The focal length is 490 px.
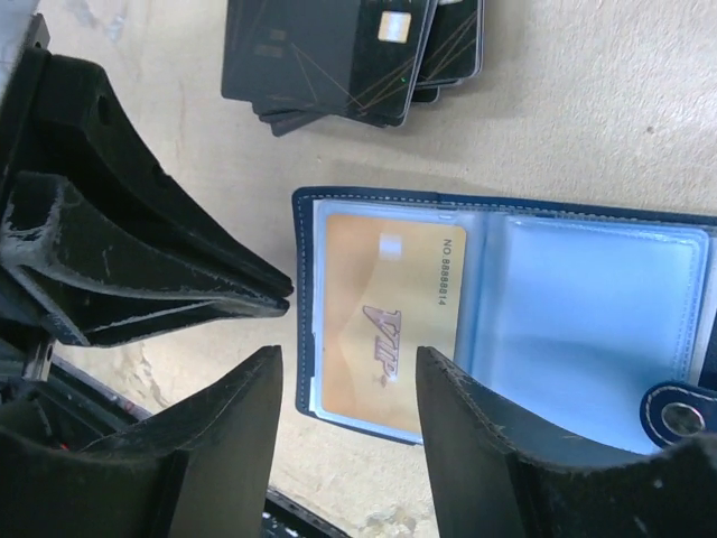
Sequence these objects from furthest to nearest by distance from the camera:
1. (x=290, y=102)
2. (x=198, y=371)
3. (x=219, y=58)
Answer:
(x=198, y=371) > (x=219, y=58) > (x=290, y=102)

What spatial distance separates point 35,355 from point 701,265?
21.8cm

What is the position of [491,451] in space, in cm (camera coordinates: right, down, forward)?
(1.9, 2.6, 7.0)

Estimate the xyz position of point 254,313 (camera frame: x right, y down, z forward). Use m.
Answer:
(-0.044, 0.019, 0.204)

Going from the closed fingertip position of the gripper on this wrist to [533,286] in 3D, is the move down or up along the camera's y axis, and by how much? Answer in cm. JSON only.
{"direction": "up", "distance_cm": 2.2}

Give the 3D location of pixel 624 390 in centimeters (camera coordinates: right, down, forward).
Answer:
(8.7, 4.0, 15.8)

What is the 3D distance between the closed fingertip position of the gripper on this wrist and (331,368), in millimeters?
59

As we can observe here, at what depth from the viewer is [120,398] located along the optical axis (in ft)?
1.169

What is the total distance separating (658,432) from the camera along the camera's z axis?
15.0 cm

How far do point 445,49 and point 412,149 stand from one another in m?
0.045

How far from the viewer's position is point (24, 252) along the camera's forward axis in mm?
105

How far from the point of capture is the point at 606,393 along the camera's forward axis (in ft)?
0.526

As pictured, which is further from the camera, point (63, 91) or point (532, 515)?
point (63, 91)

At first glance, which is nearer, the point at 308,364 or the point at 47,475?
the point at 47,475

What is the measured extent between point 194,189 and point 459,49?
17.3 cm

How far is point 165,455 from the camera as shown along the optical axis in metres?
0.062

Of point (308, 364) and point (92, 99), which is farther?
point (308, 364)

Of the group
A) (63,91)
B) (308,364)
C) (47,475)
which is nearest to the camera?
(47,475)

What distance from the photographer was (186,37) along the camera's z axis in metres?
0.258

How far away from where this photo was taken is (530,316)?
16.9 centimetres

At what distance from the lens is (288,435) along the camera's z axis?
0.854ft

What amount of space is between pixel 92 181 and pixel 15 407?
1.163 feet

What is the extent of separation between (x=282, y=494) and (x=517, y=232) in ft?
0.654

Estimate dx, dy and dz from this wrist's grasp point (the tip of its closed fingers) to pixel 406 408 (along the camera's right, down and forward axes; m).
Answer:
(0.023, 0.028, 0.047)

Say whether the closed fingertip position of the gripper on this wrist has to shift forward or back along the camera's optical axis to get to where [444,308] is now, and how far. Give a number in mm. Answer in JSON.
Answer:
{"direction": "forward", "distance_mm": 33}

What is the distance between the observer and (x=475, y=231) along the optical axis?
0.173 meters

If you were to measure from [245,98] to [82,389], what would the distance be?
0.302 meters
